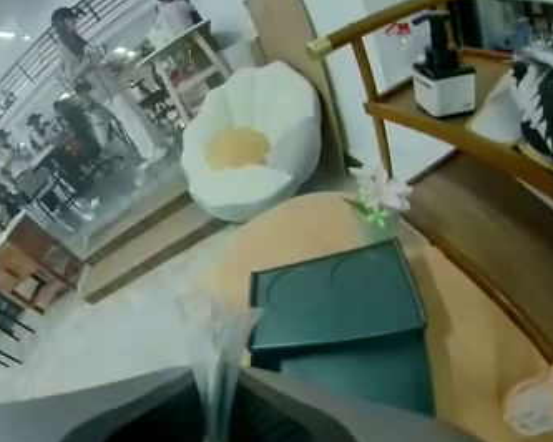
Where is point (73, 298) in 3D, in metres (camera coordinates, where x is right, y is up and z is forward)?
(-1.659, -0.630, 1.587)

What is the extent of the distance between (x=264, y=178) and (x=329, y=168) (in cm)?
48.4

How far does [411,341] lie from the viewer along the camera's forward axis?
1.025ft

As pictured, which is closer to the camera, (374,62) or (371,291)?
(371,291)

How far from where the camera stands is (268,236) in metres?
0.599

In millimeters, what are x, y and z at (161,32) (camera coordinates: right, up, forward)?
(-791, 1469, 1557)

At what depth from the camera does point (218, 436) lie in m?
0.079

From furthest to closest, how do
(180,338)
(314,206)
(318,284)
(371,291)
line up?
(180,338), (314,206), (318,284), (371,291)

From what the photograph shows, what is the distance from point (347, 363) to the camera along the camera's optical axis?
322 millimetres

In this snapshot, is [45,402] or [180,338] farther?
[180,338]

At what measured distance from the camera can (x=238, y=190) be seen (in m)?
1.197

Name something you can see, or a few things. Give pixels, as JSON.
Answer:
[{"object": "pack", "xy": [211, 358]}, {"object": "wooden bench", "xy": [490, 241]}]

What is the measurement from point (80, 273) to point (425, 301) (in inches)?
99.25

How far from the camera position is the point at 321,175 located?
1506 mm

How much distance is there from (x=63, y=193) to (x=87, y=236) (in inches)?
59.43

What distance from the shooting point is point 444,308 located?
36.0 cm

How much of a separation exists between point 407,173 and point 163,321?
1354mm

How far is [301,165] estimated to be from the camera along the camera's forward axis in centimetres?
111.5
